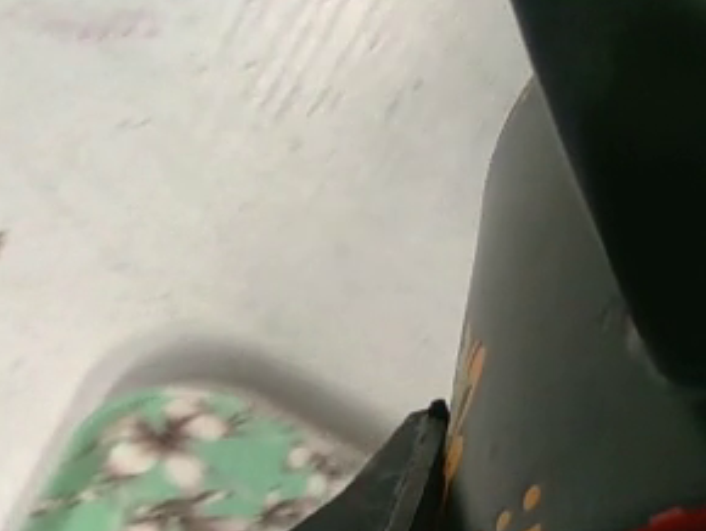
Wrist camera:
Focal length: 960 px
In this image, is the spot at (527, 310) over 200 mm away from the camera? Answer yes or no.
no
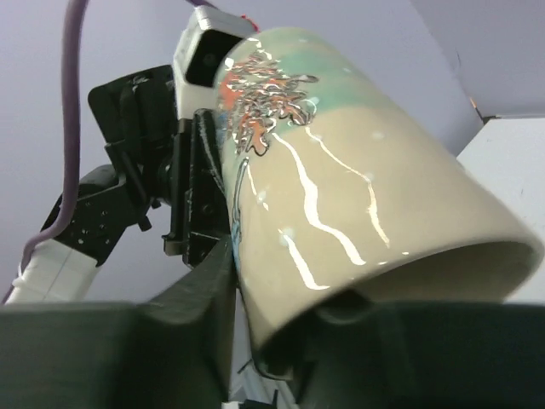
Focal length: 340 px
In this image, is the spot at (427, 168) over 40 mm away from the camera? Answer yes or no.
yes
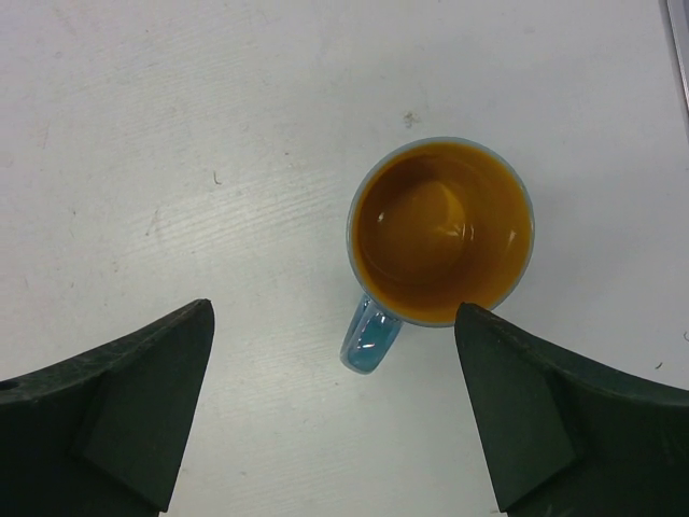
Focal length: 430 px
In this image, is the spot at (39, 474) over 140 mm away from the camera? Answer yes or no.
no
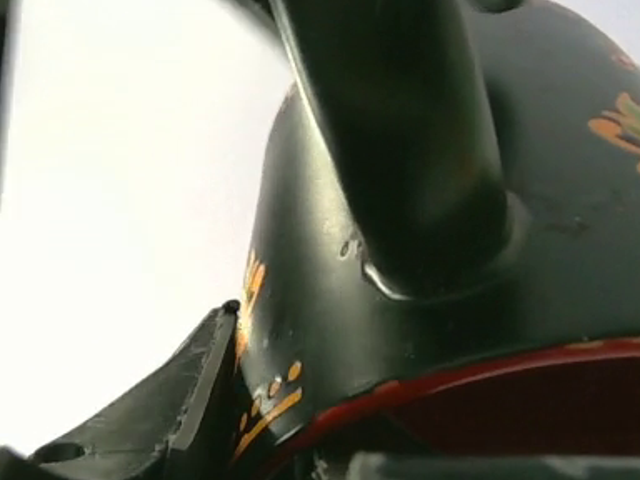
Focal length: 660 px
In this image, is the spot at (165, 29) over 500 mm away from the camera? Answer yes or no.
yes
